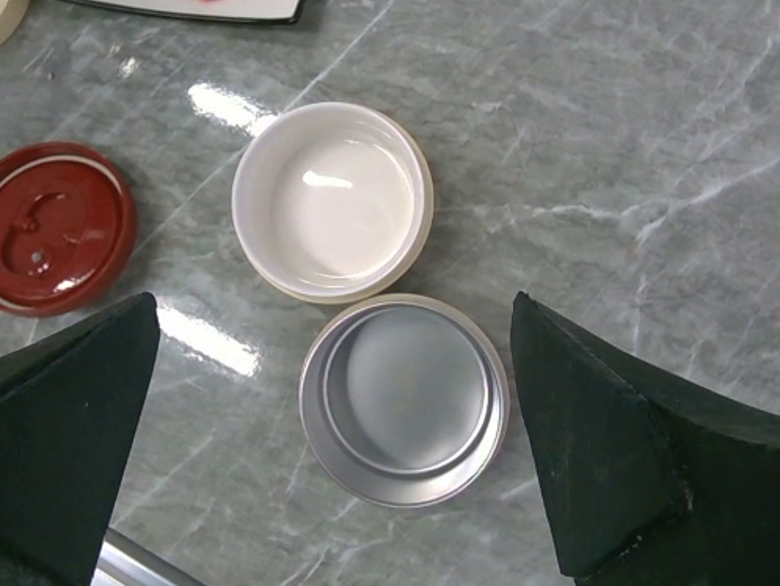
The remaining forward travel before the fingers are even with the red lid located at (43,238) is 17.5 centimeters.
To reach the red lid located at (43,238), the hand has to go left.
